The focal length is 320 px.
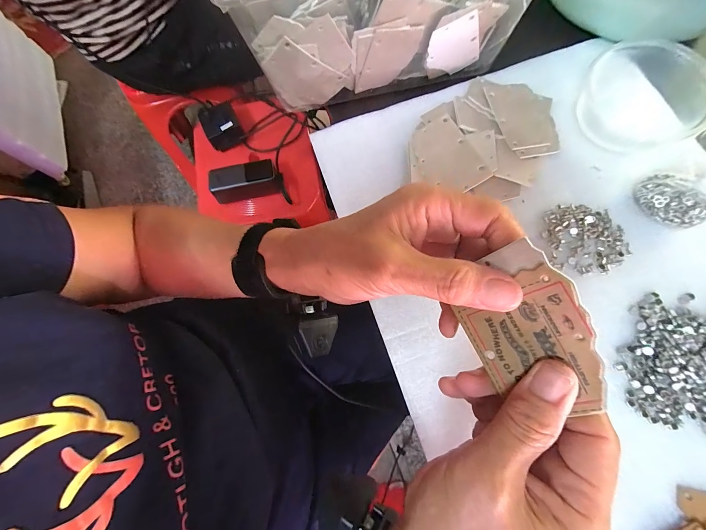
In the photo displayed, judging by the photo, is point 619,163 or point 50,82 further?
point 50,82

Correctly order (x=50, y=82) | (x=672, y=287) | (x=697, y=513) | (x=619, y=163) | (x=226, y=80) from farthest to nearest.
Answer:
1. (x=50, y=82)
2. (x=226, y=80)
3. (x=619, y=163)
4. (x=672, y=287)
5. (x=697, y=513)

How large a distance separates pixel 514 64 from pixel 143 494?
52.1 cm

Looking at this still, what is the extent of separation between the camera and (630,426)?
10.24 inches

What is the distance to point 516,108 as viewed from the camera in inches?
12.98

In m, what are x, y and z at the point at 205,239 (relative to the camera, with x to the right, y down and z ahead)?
(-0.117, -0.021, 0.253)

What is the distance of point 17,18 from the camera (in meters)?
1.63

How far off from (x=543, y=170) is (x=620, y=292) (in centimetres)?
13.6

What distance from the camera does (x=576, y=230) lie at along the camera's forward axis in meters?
0.31

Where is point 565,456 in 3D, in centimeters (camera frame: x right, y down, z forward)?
(9.7, 8.7, 14.4)

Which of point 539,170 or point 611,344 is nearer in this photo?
point 611,344

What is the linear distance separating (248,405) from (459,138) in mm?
357

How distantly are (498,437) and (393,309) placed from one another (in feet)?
0.54

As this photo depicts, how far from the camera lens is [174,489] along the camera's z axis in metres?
0.21

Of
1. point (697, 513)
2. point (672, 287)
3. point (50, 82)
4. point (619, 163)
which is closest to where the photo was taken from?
point (697, 513)

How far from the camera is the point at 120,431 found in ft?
0.65

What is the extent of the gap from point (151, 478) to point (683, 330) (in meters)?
0.42

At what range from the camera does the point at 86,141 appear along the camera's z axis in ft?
4.76

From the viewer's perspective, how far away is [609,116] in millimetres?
335

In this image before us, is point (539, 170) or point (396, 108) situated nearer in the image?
point (539, 170)

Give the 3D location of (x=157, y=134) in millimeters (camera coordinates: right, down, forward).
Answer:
(-621, -415, 1010)

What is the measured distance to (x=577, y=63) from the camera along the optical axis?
1.185 ft

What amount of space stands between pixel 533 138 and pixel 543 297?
23.5 cm
